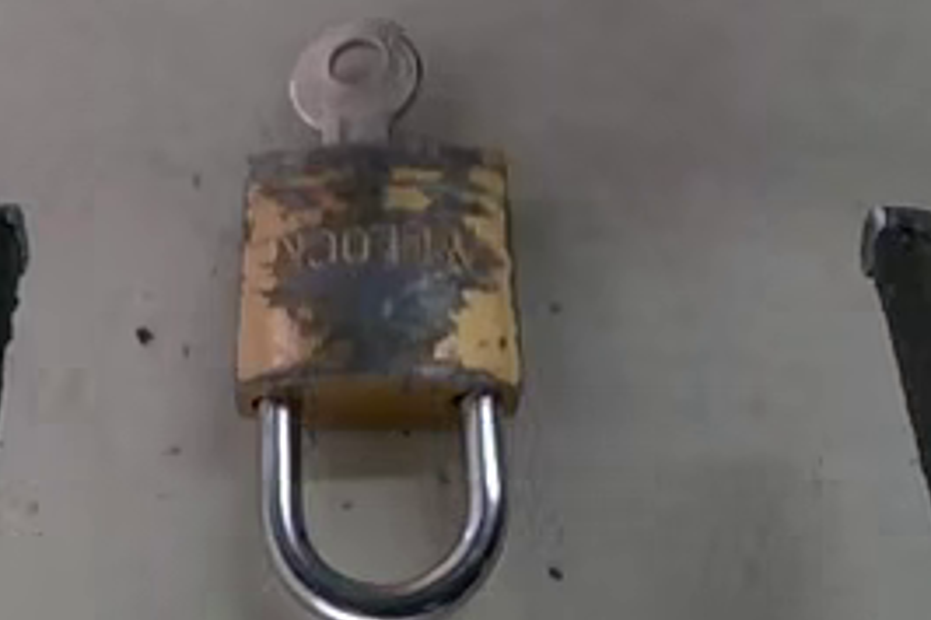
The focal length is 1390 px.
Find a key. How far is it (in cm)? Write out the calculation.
Location: (355, 71)
Endpoints: (288, 82), (418, 82)
Span in the image = 418 - 288 = 130 px
True span ~ 1.3 cm
Depth = focal length * true span / span in the image = 1390 * 1.3 / 130 = 13.9 cm
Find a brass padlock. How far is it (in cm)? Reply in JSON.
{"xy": [383, 292], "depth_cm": 11.5}
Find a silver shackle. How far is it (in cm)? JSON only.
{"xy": [383, 530], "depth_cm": 11.2}
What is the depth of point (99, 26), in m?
0.14
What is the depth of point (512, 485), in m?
0.11
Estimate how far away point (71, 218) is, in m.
0.13
